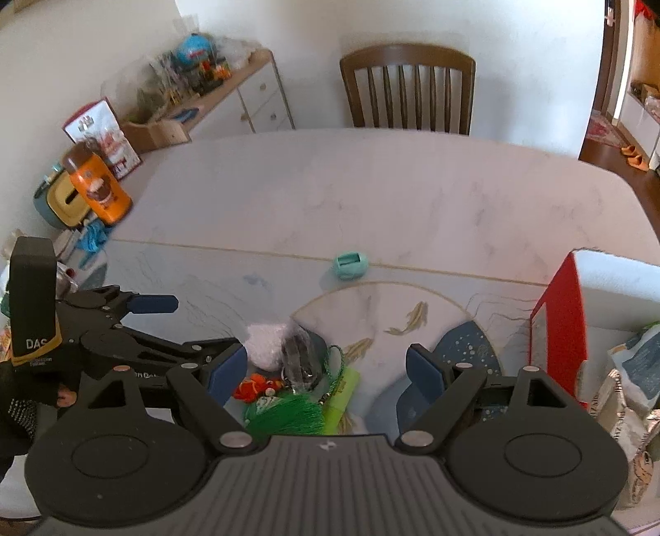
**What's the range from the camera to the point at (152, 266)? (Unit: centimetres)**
43.3 cm.

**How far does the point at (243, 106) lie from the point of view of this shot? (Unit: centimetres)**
89.1 cm.

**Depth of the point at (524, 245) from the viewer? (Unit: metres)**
0.323 m.

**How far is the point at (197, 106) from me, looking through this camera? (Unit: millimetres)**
760 mm.

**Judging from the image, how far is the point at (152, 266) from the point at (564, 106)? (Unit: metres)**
1.403 m.

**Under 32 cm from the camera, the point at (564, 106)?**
No.

